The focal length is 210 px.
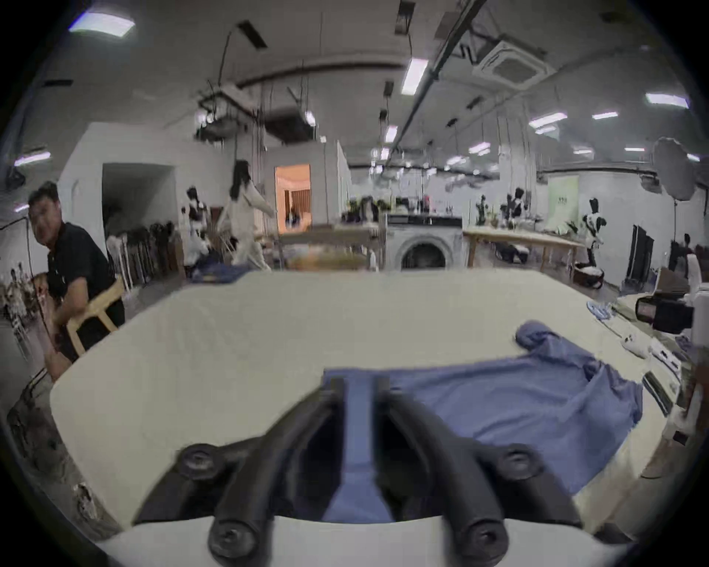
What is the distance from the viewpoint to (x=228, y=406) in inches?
10.61

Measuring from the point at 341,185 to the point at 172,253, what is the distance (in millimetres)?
5232

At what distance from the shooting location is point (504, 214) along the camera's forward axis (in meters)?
4.34

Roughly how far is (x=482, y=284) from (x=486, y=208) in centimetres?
645.1

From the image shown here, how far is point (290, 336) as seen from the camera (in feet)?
1.59

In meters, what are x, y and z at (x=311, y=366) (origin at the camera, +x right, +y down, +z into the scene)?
(-0.084, 0.162, 0.386)

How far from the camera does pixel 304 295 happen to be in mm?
743

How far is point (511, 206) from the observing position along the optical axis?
3434 mm

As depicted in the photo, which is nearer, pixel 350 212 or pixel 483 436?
pixel 483 436

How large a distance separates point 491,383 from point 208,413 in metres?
0.49

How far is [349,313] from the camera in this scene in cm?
60.9

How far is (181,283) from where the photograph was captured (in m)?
2.78

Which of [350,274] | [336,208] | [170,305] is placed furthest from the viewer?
[336,208]

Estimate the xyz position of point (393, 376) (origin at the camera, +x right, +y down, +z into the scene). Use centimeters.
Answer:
(6.8, 16.3, 34.4)

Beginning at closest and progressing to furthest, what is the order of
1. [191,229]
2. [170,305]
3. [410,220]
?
[170,305], [410,220], [191,229]

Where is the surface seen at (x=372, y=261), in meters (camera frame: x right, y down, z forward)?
(0.151, -0.195, 1.782)

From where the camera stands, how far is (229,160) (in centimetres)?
474.3

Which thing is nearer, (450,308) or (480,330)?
(480,330)

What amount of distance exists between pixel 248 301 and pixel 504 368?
0.76m

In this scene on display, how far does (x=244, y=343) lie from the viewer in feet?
1.46

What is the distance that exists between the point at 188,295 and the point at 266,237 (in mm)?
881

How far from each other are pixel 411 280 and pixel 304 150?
630.4cm

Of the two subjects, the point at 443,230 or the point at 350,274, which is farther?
the point at 443,230
